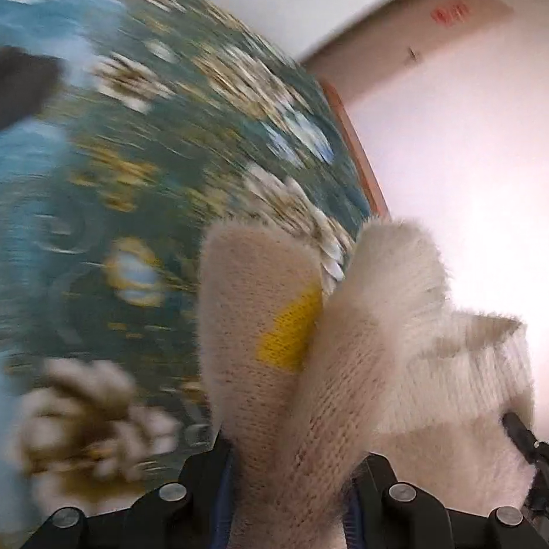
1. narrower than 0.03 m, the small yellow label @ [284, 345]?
yep
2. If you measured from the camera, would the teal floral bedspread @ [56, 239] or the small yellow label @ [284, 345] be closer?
the small yellow label
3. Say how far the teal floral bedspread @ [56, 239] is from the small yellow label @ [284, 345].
329 mm
